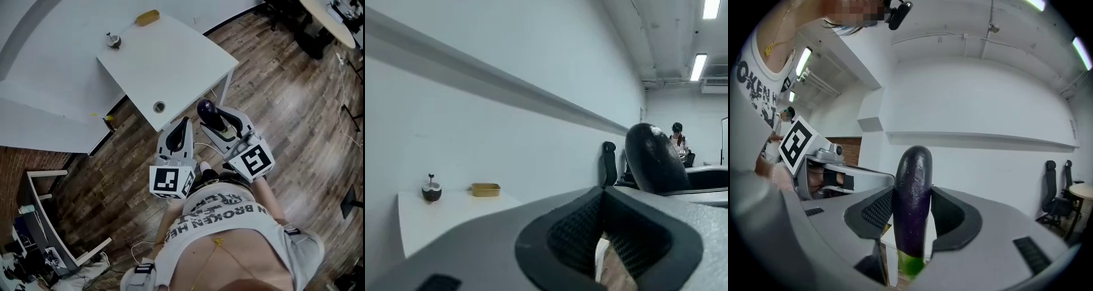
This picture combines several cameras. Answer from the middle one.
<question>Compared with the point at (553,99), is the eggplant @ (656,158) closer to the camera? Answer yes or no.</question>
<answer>Yes</answer>
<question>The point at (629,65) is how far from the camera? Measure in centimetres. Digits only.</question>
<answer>249.2</answer>
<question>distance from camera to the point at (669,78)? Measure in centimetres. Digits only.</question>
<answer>286.7</answer>
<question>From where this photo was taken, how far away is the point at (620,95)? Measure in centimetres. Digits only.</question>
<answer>222.5</answer>
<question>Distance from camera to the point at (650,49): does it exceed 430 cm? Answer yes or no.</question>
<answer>No</answer>
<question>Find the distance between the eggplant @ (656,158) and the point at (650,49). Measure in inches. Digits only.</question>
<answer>122.1</answer>
